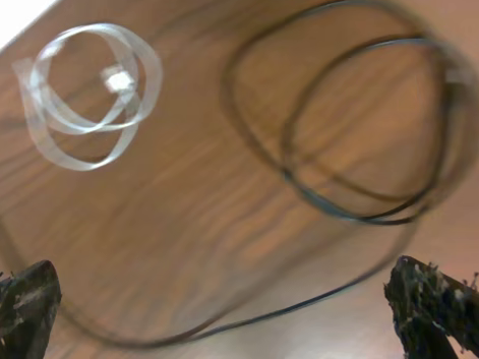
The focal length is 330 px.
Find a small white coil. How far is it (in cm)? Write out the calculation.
Location: (49, 113)
Endpoints: (29, 135), (155, 52)
Size in pixels = sqrt((155 - 29)^2 + (135 - 52)^2) = 151 px
True size ≈ 16.6 cm
Distance = focal length * true size / size in pixels = 330 * 16.6 / 151 = 36.3 cm
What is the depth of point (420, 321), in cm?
8.3
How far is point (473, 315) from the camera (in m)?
0.065
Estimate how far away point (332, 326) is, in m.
0.306
